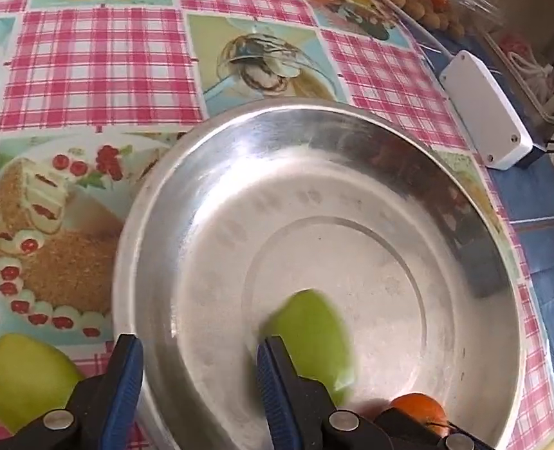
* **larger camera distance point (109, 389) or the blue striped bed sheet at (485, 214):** not in the image
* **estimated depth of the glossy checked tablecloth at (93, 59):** 22.3 centimetres
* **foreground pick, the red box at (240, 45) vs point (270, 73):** not visible
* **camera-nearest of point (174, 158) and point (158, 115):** point (174, 158)
